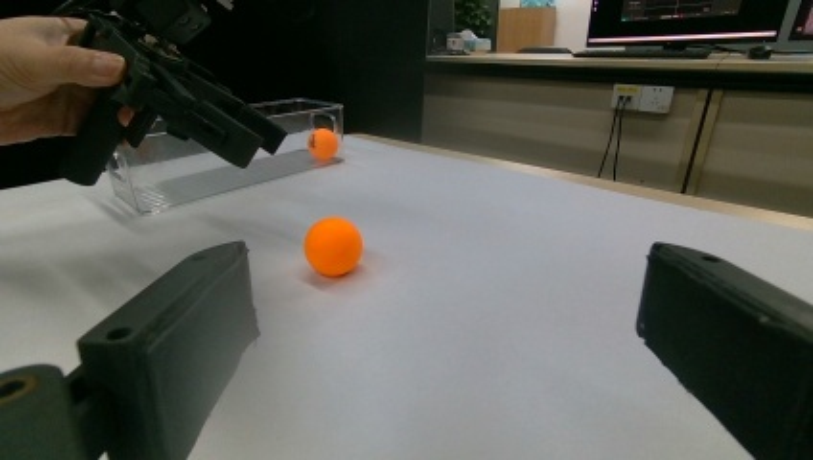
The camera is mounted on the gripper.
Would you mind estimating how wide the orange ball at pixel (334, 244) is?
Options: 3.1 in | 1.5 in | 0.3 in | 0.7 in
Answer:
1.5 in
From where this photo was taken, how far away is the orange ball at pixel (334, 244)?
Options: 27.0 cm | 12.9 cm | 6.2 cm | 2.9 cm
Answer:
27.0 cm
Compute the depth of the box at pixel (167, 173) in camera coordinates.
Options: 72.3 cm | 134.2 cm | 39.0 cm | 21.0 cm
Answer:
39.0 cm
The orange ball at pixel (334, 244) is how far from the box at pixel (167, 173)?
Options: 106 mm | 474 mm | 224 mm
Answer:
224 mm
